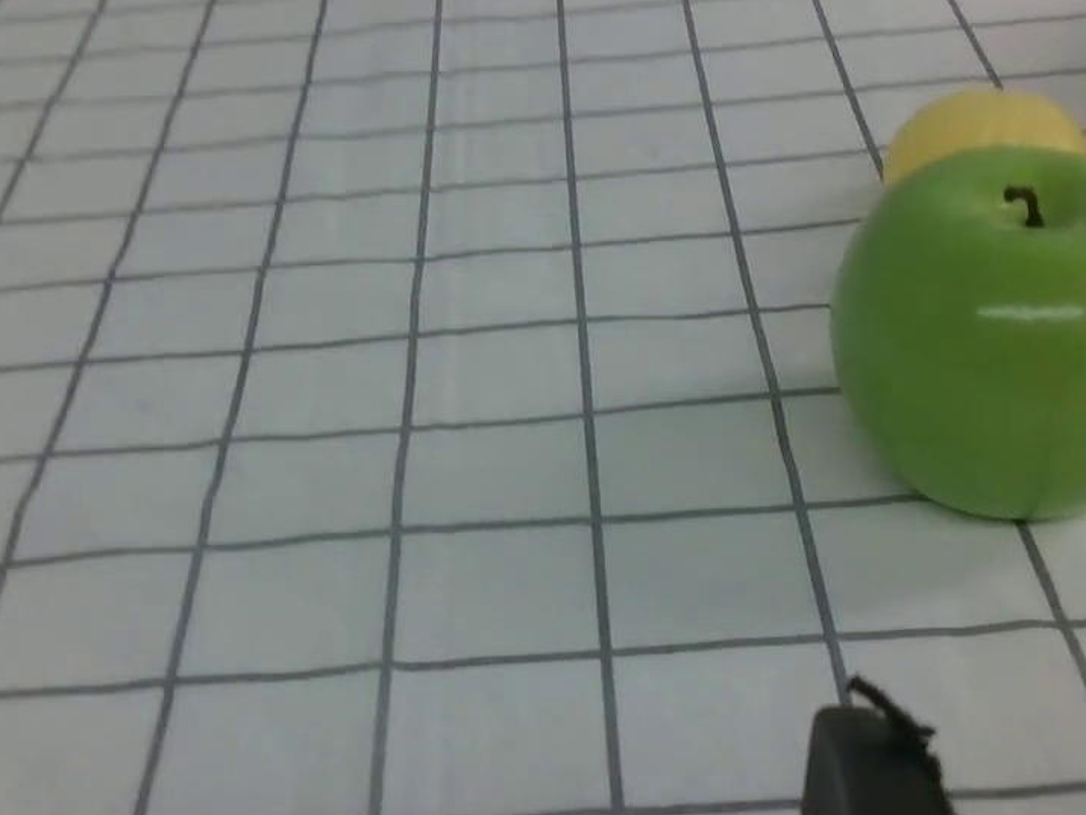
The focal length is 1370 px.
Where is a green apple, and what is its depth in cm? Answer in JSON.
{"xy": [1029, 283], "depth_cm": 27.5}
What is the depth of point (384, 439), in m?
0.36
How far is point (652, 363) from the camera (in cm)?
36.9
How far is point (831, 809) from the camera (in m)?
0.10
